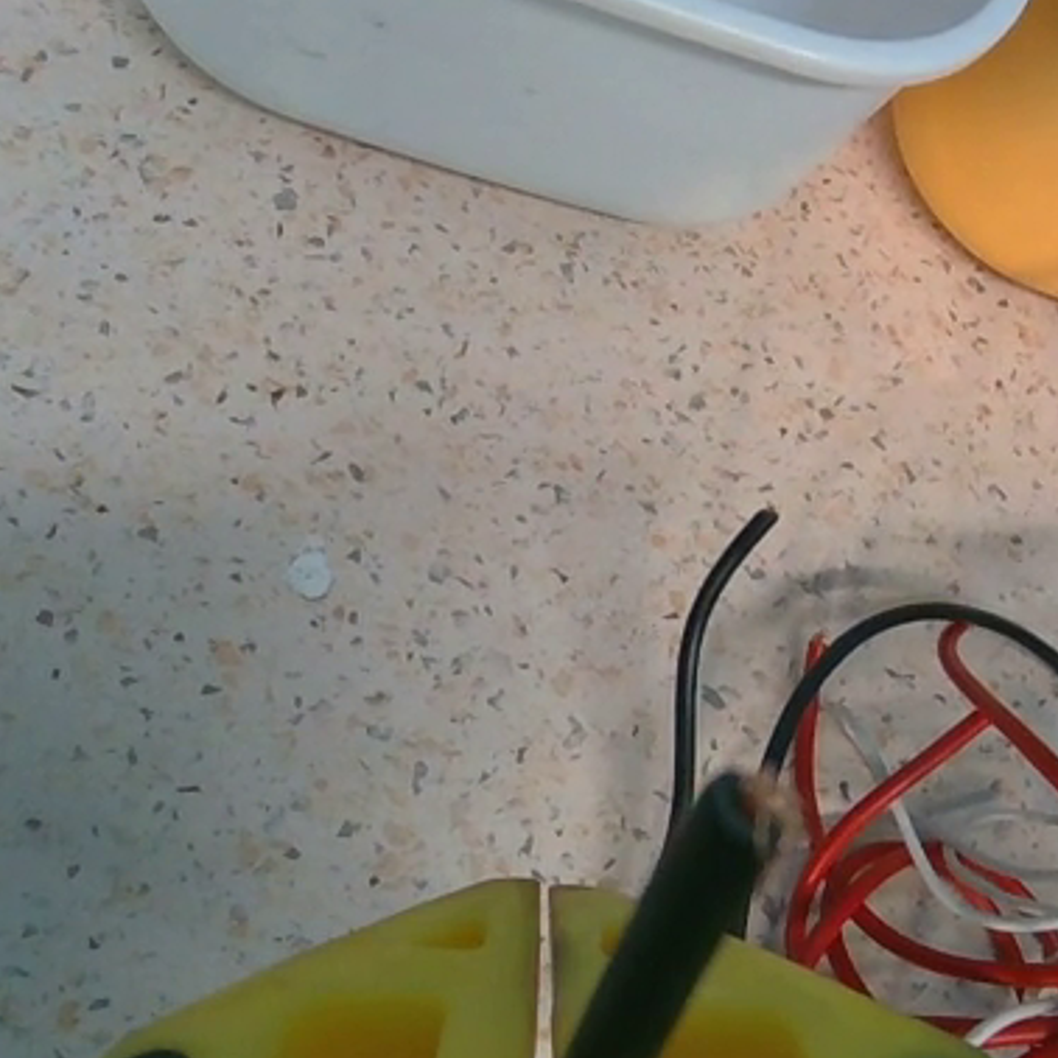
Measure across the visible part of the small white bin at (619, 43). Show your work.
True size: about 13.4 cm
Edges: (183, 48), (986, 48)
Apparent size = 986 - 183 = 803 px
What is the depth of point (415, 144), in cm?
19.7
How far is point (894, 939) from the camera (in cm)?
18.1
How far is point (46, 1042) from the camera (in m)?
0.144
